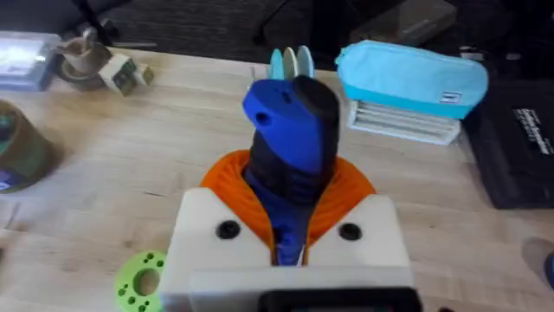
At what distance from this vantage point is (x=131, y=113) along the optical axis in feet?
2.008

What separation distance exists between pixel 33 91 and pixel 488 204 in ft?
2.878

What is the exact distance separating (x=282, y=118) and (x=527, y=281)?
0.526 meters

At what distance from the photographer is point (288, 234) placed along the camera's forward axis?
0.573 feet

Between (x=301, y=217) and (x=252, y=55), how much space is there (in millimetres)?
1788

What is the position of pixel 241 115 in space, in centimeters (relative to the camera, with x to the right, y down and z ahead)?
(-7.7, -6.9, 61.2)

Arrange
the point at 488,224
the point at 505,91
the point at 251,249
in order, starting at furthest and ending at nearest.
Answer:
the point at 505,91
the point at 488,224
the point at 251,249

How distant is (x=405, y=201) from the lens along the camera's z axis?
530mm

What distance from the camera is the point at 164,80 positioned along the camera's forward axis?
0.655 m

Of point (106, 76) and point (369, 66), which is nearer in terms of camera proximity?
point (369, 66)

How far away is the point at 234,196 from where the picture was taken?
148mm

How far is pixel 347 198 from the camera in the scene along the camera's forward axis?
0.489 ft

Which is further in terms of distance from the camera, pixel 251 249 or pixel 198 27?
pixel 198 27

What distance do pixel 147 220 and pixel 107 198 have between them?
82mm

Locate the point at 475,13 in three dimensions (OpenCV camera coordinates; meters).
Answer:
(1.315, -0.932, 2.135)

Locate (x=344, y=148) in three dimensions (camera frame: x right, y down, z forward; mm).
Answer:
(115, -5, 578)

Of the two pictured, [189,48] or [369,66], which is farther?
[189,48]

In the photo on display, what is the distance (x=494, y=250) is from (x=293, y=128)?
49.7 centimetres

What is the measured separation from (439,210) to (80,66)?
70.8cm

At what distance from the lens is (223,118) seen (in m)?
0.609

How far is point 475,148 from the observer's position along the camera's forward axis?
556 mm

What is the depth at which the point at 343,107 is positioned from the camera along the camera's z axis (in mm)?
625

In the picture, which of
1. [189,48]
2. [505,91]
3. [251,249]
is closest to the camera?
[251,249]
